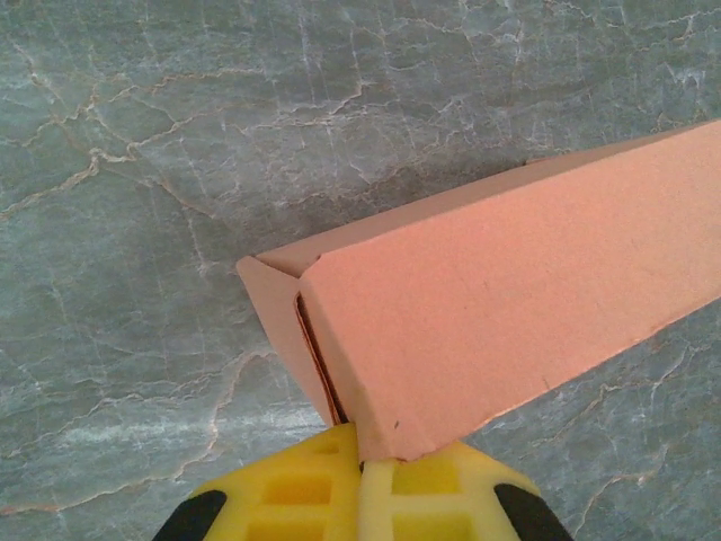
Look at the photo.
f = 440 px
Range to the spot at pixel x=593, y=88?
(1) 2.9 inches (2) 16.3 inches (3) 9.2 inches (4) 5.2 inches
(3) 9.2 inches
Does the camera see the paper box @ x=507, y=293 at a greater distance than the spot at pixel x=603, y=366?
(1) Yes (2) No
(2) No
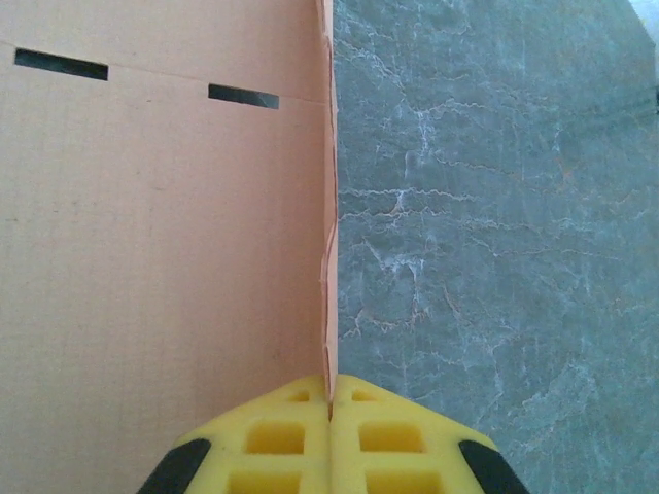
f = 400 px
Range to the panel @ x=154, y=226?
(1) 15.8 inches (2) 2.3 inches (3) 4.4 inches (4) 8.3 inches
(3) 4.4 inches
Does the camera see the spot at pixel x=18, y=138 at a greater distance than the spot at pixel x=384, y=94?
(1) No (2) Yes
(1) No
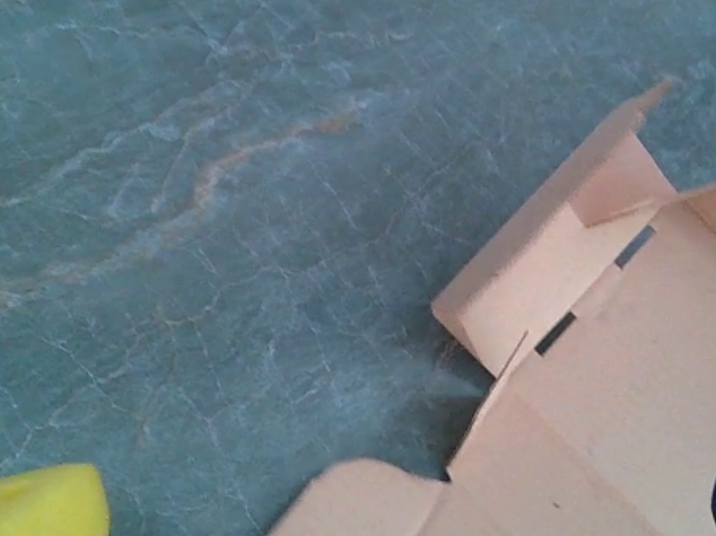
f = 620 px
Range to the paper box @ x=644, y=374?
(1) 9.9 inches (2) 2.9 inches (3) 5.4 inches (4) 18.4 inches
(1) 9.9 inches
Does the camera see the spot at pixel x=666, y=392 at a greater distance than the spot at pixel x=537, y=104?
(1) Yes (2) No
(2) No
